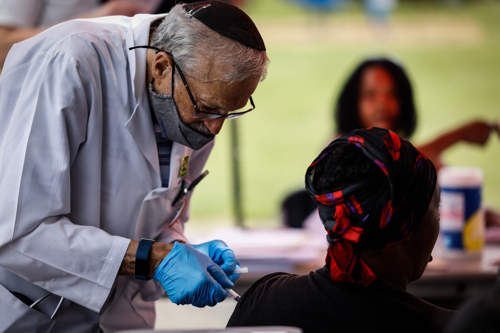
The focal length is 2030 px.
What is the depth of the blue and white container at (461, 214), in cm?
345.3
